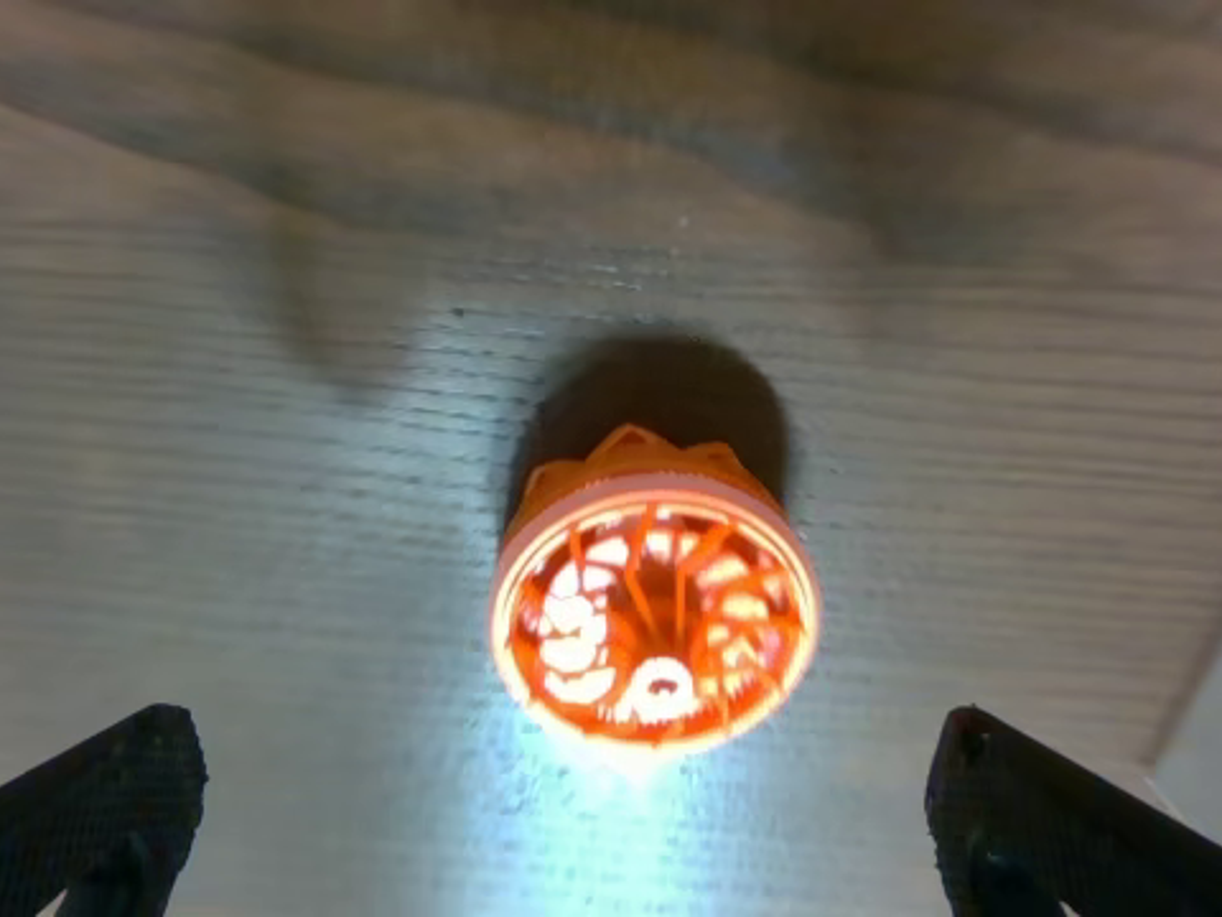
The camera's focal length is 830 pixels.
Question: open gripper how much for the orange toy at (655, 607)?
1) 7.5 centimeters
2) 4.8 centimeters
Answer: 2

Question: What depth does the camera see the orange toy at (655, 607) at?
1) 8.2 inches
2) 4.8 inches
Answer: 2

